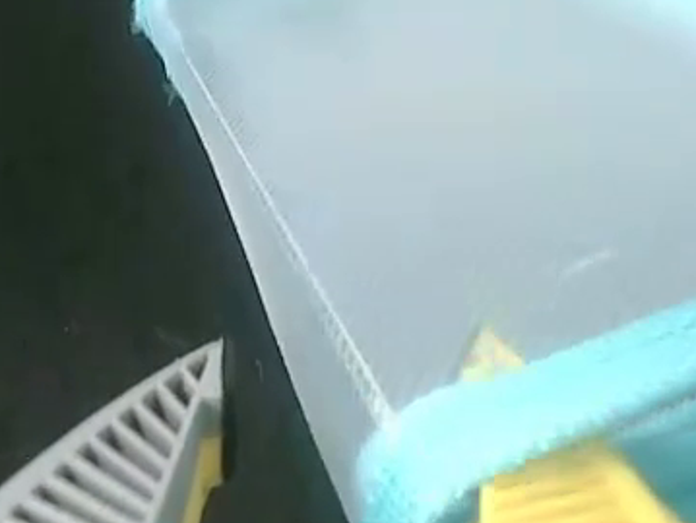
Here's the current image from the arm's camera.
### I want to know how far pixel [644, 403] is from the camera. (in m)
Approximately 0.109 meters.

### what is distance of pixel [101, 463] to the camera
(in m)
That's 0.101 meters.

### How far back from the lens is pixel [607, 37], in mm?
That's 248 millimeters.

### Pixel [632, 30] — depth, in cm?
Maybe 25.0 centimeters.

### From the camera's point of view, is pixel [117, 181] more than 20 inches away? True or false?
false

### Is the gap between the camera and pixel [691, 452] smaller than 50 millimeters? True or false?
false

